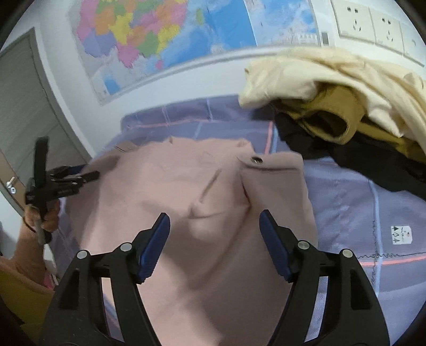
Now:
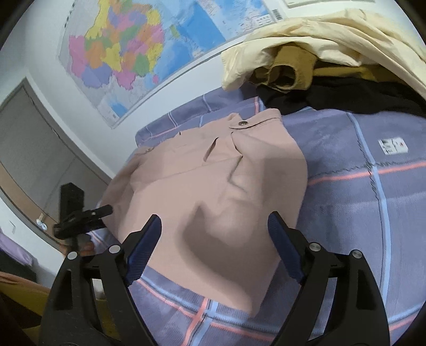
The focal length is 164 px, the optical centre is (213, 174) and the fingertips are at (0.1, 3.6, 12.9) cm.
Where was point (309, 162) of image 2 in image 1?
[321, 236]
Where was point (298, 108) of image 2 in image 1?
[319, 155]
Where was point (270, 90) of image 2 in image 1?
[295, 124]
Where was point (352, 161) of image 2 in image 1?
[363, 248]
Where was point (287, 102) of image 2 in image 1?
[311, 148]
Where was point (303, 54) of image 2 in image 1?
[356, 106]
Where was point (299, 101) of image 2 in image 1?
[322, 148]
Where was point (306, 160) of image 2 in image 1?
[318, 232]
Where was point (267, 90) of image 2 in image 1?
[289, 122]
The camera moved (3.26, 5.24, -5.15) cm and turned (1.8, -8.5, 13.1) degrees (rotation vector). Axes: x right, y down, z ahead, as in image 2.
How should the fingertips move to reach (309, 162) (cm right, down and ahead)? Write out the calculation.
Match in image 1: (321, 236)
Lens distortion: too large to triangulate
Estimated depth ≈ 16.4 cm
Right of the camera ≈ 11.0 cm
Down from the camera ≈ -1.4 cm
Offset = (right, down, depth) - fingertips = (11.0, -1.4, 16.4) - (0.1, 3.6, 12.9) = (10.9, -5.0, 3.5) cm
Between the fingers? no
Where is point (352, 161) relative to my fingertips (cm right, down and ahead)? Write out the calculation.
Match in image 1: (363, 248)
Lens distortion: too large to triangulate
Estimated depth ≈ 12.5 cm
Right of the camera ≈ 14.6 cm
Down from the camera ≈ -1.3 cm
Offset = (right, down, depth) - fingertips = (14.6, -1.3, 12.5) - (0.1, 3.6, 12.9) = (14.5, -4.9, -0.4) cm
Between the fingers? no
